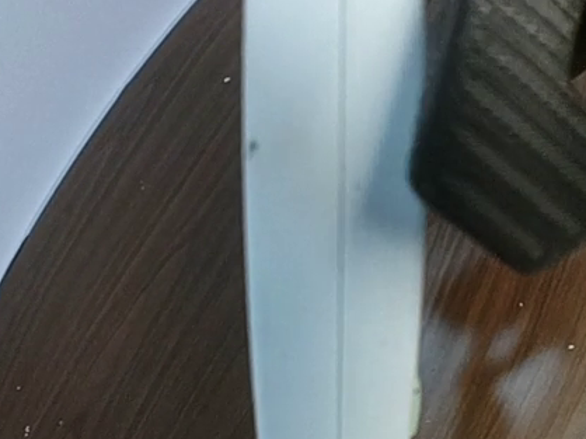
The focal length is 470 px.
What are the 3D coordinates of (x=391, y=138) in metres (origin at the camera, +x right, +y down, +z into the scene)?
(0.010, -0.008, 0.045)

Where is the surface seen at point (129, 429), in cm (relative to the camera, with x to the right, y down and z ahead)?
(-13.6, 17.0, 34.5)

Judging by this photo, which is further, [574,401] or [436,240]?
[436,240]

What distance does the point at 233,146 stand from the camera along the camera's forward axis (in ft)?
1.405

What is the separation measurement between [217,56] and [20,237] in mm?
328

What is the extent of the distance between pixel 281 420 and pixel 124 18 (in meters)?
0.612

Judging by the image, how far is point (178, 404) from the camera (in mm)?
337

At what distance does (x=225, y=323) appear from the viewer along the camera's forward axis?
35.2cm

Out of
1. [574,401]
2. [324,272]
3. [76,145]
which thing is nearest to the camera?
[324,272]

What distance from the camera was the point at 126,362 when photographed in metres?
0.374

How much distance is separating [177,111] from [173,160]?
6.7cm

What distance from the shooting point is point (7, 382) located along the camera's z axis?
1.413 feet

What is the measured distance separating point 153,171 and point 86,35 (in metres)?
0.221

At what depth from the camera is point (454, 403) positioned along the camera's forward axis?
0.855 feet

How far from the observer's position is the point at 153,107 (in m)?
0.511

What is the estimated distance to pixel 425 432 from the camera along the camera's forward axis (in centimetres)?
26.0

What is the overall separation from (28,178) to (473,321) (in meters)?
0.514

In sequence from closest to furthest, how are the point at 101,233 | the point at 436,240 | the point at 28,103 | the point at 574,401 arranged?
the point at 574,401, the point at 436,240, the point at 101,233, the point at 28,103

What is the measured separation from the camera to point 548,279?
268 millimetres

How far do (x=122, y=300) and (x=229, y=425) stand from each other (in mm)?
159

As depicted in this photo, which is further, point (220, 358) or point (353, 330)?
point (220, 358)

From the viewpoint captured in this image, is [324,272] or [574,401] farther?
[574,401]

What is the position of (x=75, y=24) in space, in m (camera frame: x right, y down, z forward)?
(-0.269, -0.236, 0.504)
